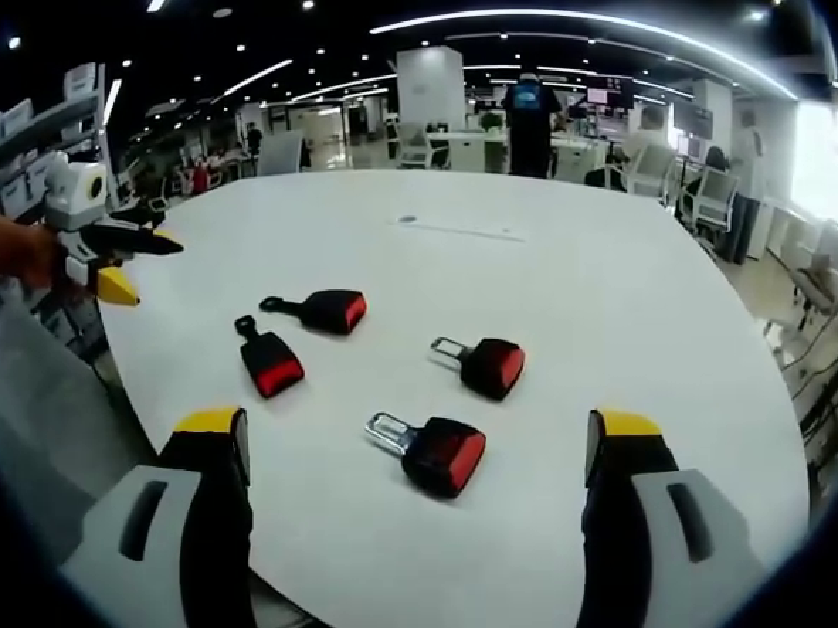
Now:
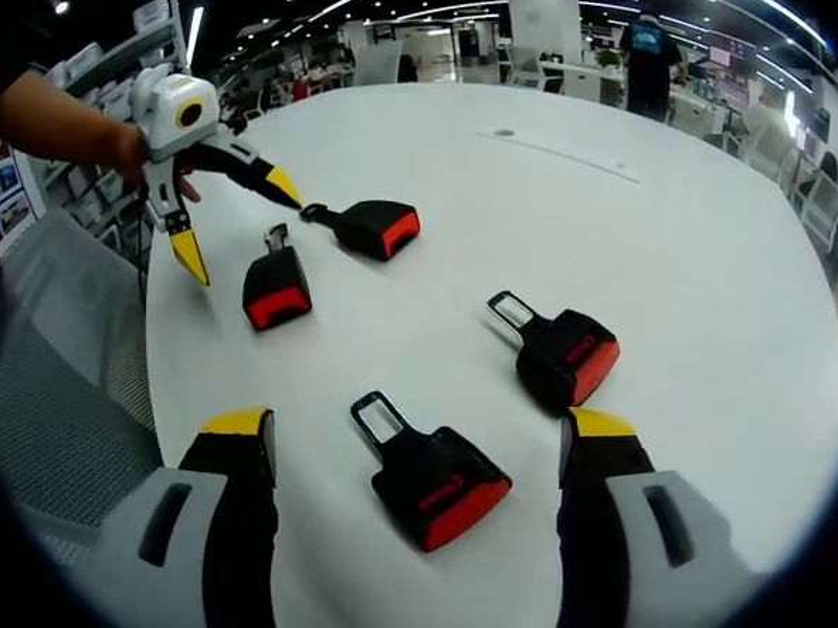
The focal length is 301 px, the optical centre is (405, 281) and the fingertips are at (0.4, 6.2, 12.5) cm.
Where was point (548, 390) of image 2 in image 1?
[486, 385]
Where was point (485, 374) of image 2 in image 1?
[443, 388]
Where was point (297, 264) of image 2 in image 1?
[283, 343]
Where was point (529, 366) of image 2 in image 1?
[469, 374]
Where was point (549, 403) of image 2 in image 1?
[489, 392]
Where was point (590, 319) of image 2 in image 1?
[500, 340]
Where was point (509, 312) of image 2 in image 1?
[447, 349]
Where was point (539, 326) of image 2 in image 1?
[468, 352]
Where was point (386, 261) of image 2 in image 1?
[348, 334]
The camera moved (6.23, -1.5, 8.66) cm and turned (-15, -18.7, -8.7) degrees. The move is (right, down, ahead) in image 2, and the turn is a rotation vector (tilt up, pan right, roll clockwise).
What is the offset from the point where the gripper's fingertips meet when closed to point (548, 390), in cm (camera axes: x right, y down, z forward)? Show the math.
Same point in image 1: (486, 385)
Lens distortion: significant, but it mostly cancels in the depth
Corrected for the turn = (486, 385) rotated by (15, 18.7, 8.7) degrees = (583, 330)
Shift in y = 330 - 390 = -60 px
Pixels from centre = 330 - 281 = 49 px
Depth = (focal length * move down - pixels from centre * move ahead) / shift = (301 * (-1.5) - 49 * 8.66) / (-60) = (-451.5 - 424.34) / (-60) = -875.84 / (-60) = 14.6 cm
Right of the camera ~ 7.9 cm
Down from the camera ~ 6.1 cm
From the fingertips = (right, down, depth) - fingertips = (7.9, 6.1, 14.6) - (0.4, 6.2, 12.5) = (7.5, -0.1, 2.1) cm
Is that point where the fingertips would close? no
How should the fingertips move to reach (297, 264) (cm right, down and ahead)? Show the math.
Same point in image 1: (283, 343)
Lens distortion: small
Corrected for the turn = (283, 343) rotated by (15, 18.7, 8.7) degrees = (387, 251)
Shift in x = 387 - 297 = 90 px
Pixels from centre = 387 - 405 = -18 px
Depth = (focal length * move right - pixels from centre * move ahead) / shift = (301 * 6.23 - (-18) * 8.66) / 90 = (1875.23 - (-155.88)) / 90 = 2031.11 / 90 = 22.6 cm
Right of the camera ~ -8.6 cm
Down from the camera ~ -1.4 cm
From the fingertips = (right, down, depth) - fingertips = (-8.6, -1.4, 22.6) - (0.4, 6.2, 12.5) = (-9.0, -7.6, 10.1) cm
Is that point where the fingertips would close? no
